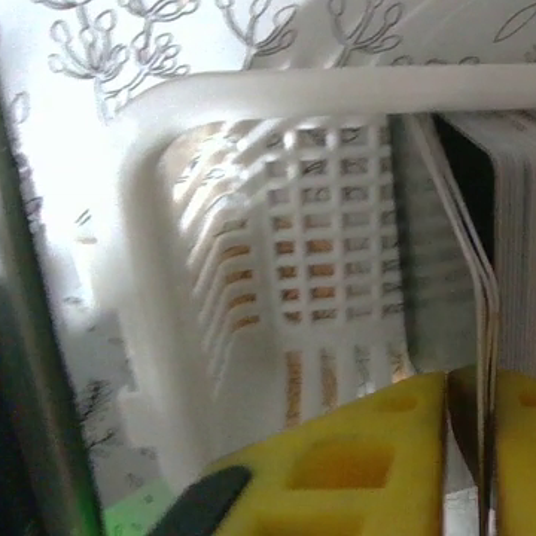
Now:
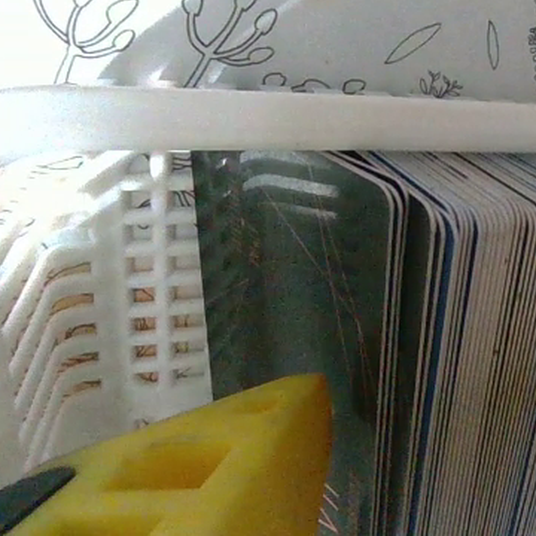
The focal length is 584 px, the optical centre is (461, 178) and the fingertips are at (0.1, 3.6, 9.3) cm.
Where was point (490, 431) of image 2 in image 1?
out of view
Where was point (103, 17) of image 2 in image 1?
[272, 22]
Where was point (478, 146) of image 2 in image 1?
out of view
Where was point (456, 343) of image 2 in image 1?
[521, 271]
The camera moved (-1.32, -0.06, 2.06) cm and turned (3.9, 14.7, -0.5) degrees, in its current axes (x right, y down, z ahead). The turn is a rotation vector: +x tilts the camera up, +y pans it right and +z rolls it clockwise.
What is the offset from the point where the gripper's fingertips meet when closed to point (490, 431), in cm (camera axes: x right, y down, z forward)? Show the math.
Same point in image 1: out of view, so can't triangulate
Depth by eye ≈ 9.4 cm
Right of the camera = (x - centre x) · depth / focal length = (490 - 461) · 9.4 / 584 = 0.5 cm
Down from the camera = (y - centre y) · depth / focal length = (431 - 178) · 9.4 / 584 = 4.1 cm
From the fingertips = (right, down, depth) - fingertips = (0.5, 4.1, 9.4) - (0.1, 3.6, 9.3) = (0.4, 0.5, 0.1) cm
Between the fingers? yes
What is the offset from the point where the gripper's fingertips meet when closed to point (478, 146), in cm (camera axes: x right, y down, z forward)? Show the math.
Same point in image 1: out of view, so can't triangulate
Depth by eye ≈ 8.9 cm
Right of the camera = (x - centre x) · depth / focal length = (478 - 461) · 8.9 / 584 = 0.3 cm
Down from the camera = (y - centre y) · depth / focal length = (146 - 178) · 8.9 / 584 = -0.5 cm
From the fingertips = (right, down, depth) - fingertips = (0.3, -0.5, 8.9) - (0.1, 3.6, 9.3) = (0.2, -4.1, -0.4) cm
Between the fingers? no
